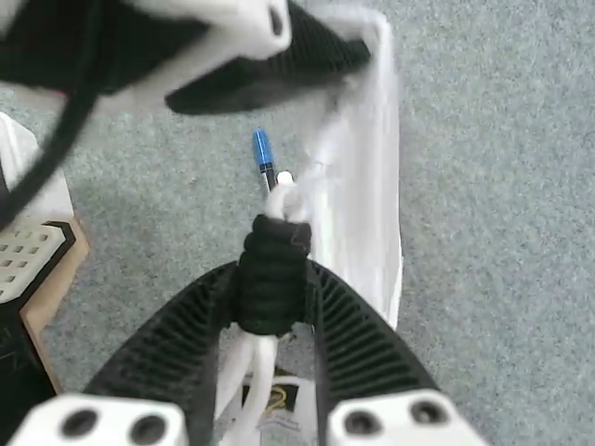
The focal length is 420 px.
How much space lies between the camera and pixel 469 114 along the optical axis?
352 millimetres

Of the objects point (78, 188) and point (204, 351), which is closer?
point (204, 351)

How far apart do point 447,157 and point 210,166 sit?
0.623ft

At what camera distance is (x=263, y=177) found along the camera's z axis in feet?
1.021

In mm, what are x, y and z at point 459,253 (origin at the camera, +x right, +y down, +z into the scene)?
(134, 28, 338)

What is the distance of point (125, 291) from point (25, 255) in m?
0.064

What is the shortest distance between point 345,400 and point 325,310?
0.104 ft

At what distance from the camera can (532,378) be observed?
0.339 meters

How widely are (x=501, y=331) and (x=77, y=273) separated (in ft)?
1.051

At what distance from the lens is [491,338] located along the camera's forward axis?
13.23 inches

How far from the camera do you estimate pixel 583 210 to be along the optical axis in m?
0.364

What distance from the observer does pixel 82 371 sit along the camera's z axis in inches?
11.01

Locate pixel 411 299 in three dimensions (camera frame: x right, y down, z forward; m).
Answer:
(0.092, 0.063, 0.327)

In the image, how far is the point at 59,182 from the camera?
10.21 inches

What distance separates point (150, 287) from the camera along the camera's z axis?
29.3cm

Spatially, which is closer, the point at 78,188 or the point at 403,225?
the point at 78,188

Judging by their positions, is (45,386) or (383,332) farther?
(45,386)
